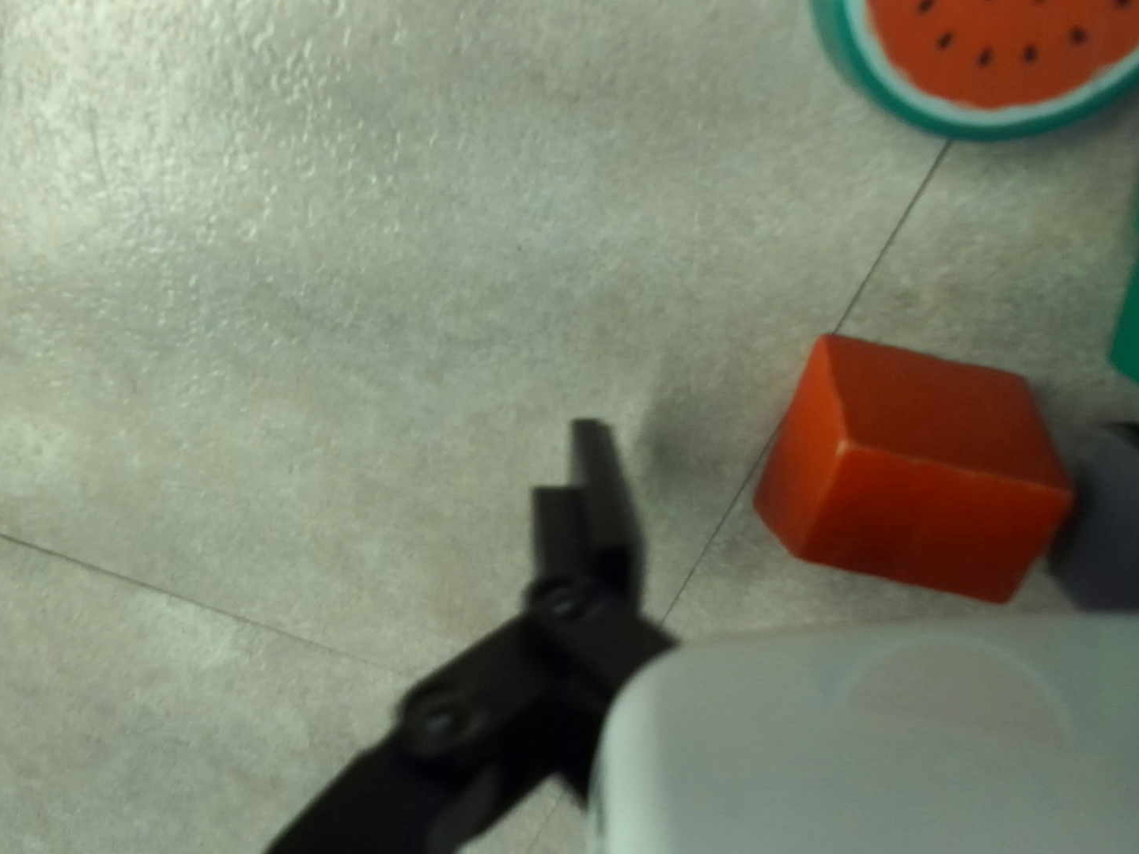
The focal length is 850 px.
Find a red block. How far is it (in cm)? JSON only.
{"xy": [921, 471], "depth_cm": 13.9}
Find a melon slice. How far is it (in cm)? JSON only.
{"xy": [1018, 40], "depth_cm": 11.9}
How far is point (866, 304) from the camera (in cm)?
15.8
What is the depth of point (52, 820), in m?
0.259
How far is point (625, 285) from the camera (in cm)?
16.2
